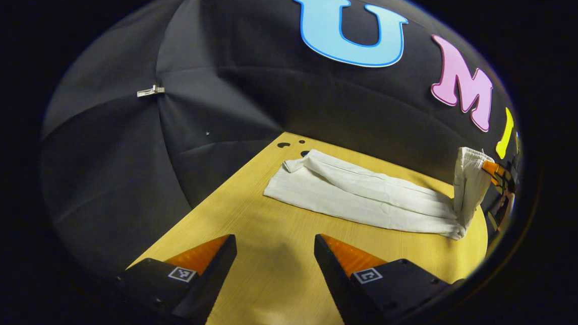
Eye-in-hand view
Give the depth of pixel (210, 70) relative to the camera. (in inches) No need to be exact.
18 inches
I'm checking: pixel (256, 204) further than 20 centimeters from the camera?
yes
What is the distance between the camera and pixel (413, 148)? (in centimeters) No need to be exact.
46 centimeters
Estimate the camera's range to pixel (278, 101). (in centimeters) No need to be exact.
54 centimeters
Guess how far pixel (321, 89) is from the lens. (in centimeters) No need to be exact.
45 centimeters
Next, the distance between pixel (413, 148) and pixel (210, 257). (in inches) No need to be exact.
25 inches
